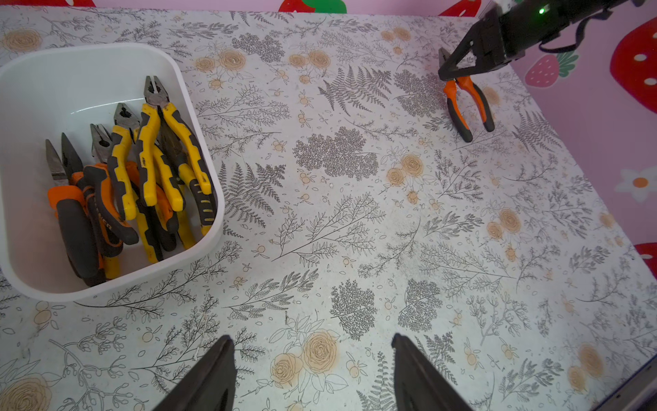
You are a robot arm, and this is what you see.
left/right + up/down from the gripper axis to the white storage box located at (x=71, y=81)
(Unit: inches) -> The in-plane displacement from the gripper axis to the white storage box located at (x=71, y=81) amounts to 10.6 in to the left and 3.8 in up.
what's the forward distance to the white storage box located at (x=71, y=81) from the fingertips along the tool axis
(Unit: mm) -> The white storage box located at (x=71, y=81) is 219 mm ahead.
